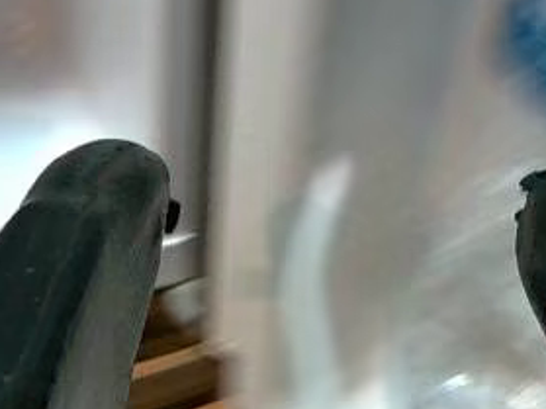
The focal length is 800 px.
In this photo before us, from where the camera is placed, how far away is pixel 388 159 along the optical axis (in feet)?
0.584

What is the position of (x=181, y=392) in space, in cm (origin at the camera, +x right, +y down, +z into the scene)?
(-3.5, 7.1, 31.2)

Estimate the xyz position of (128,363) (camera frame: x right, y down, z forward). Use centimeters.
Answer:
(-1.6, 1.7, 8.8)

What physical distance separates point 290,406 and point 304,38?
0.096 meters

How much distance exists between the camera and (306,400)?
20.7cm

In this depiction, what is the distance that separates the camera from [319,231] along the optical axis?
182 millimetres

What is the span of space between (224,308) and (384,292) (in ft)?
0.343

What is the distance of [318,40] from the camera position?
0.531 ft

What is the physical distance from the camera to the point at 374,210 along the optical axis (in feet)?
0.602

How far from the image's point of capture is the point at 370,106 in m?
0.171

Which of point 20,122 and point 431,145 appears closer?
point 431,145

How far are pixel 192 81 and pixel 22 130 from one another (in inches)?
4.59

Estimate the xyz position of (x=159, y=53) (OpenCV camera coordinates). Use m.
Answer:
(-0.042, -0.056, 0.287)

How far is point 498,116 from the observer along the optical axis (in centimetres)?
15.8

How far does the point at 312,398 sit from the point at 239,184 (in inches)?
3.01

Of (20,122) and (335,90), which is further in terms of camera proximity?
(20,122)

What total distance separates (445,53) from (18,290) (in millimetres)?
119

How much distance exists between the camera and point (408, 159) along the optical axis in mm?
179

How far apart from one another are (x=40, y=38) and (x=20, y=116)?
6.2 centimetres

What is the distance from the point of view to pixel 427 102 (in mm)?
171
